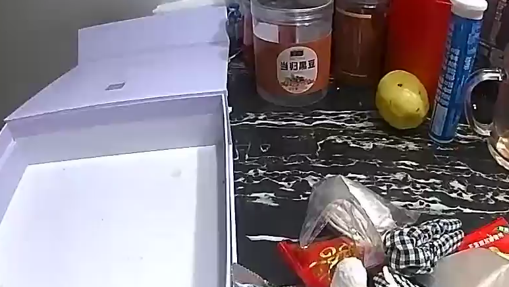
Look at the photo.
One statement says the blue tube is right of the image centre; another says it is left. Which should be rejected, the first or the second?
[1] the second [2] the first
Answer:
[1] the second
Is the strip of image to the left of the open white box at pixel (103, 235) wider than the strip to its right?
[1] yes [2] no
Answer:
[2] no
If I flick the blue tube sideways toward whichever left-or-right border of the image is closest, does it go right or left?
[1] right [2] left
Answer:
[1] right
